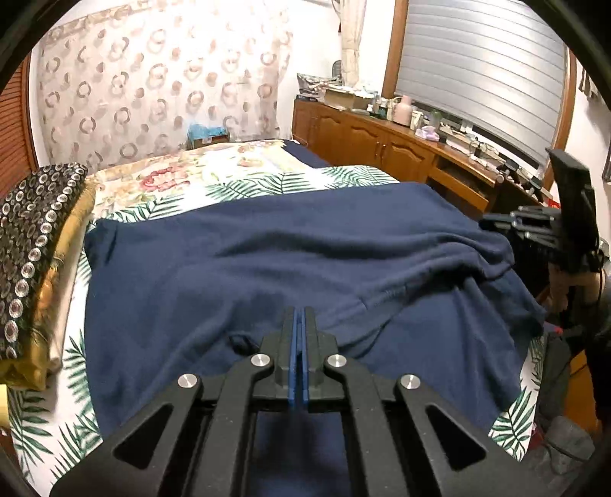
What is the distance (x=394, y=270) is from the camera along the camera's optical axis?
0.218m

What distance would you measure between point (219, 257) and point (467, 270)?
0.891ft

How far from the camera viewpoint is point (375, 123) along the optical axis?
1339 mm

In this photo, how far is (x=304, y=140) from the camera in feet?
6.757

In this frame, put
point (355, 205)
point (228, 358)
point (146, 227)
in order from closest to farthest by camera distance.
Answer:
point (228, 358) < point (146, 227) < point (355, 205)

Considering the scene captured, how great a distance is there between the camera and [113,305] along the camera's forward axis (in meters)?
0.157

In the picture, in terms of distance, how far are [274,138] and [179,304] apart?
7.385 ft

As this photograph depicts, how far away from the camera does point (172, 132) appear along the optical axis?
5.123 ft

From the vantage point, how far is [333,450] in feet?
0.352

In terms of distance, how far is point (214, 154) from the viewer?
1171 mm

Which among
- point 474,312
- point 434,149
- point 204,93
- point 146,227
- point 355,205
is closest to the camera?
point 474,312

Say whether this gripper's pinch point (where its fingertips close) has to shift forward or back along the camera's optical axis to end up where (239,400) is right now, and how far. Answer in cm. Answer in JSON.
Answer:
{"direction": "back", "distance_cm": 7.5}

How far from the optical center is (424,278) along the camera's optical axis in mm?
205

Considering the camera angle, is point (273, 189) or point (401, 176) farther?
point (401, 176)

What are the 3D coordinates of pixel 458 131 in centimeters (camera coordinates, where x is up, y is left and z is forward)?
(89.6, -113.5, 123.1)

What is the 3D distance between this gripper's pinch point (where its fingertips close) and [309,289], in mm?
65

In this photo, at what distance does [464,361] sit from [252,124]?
2.223 metres

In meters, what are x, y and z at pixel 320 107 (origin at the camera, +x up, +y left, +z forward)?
(1.264, -0.177, 1.705)

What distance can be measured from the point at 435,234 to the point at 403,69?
6.656 ft

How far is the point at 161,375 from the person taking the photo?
0.416ft

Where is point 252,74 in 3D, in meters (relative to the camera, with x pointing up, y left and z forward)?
(1.564, 0.408, 1.555)

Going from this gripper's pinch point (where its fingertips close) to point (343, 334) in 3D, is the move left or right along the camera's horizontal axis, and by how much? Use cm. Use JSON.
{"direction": "right", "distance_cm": 3.1}

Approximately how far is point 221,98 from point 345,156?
116.8cm

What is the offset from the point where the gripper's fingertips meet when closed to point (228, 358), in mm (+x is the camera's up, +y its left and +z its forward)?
(-31, 46, 7)

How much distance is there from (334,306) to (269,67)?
220.9 cm

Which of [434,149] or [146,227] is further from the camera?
[434,149]

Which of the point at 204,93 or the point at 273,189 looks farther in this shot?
the point at 204,93
